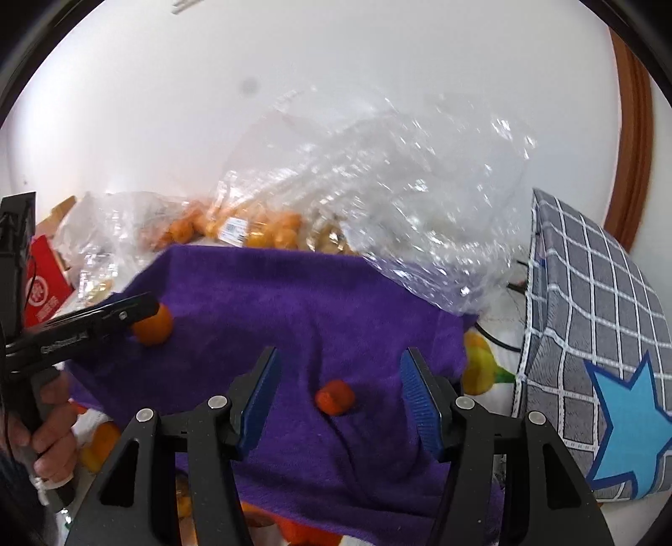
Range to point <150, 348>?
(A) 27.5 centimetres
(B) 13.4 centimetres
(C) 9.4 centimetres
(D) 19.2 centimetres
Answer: (D)
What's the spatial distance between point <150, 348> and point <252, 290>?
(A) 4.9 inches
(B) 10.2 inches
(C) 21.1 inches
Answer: (A)
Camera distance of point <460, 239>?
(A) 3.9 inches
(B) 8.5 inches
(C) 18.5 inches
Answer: (B)
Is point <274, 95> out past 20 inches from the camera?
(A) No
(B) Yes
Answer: (A)
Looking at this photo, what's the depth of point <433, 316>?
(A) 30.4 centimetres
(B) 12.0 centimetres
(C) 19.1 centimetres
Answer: (C)
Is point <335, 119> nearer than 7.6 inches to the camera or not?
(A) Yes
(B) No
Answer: (B)
